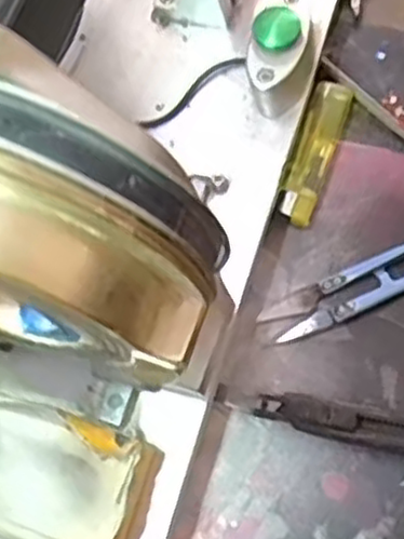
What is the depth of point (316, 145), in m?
0.382
